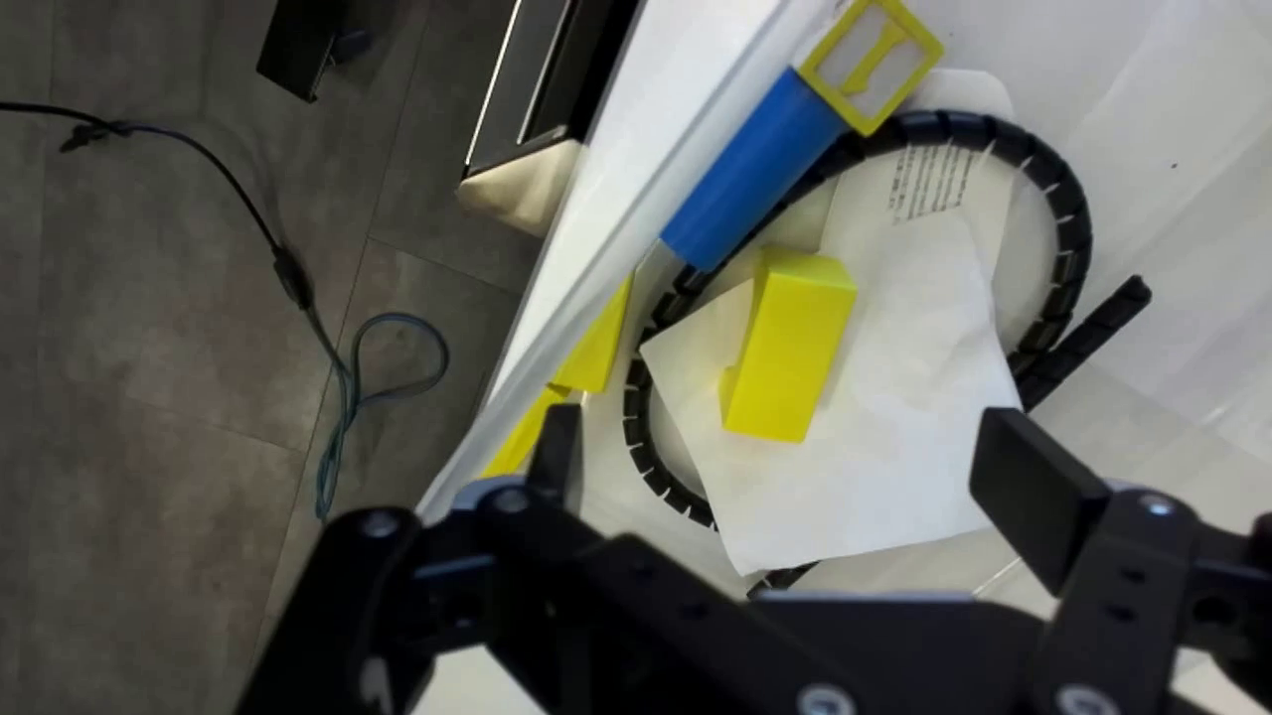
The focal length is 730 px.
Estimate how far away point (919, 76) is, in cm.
20.6
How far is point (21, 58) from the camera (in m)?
1.029
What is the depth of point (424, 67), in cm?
104.7
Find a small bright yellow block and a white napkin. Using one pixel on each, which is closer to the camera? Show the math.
Small bright yellow block: at (806, 291), depth ≈ 24.0 cm
White napkin: at (841, 495), depth ≈ 29.7 cm
Comparison: 24.0 < 29.7
Closer to the camera: small bright yellow block
